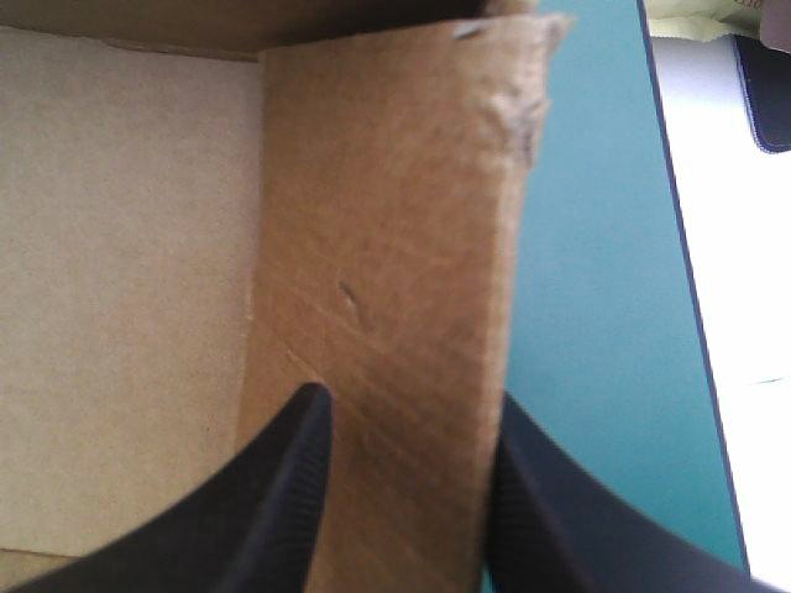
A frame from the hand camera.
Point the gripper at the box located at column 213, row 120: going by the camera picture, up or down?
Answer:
Up.
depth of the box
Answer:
222 millimeters.
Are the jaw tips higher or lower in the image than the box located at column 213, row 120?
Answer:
Lower.
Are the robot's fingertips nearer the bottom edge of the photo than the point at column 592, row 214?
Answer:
Yes.
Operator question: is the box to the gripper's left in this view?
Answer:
Yes.
